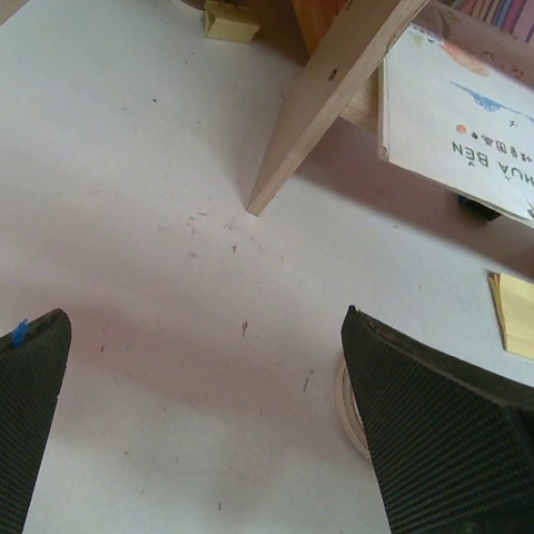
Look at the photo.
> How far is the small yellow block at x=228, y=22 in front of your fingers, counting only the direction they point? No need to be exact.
~38 centimeters
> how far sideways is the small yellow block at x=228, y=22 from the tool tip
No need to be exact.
Right: 2 centimeters
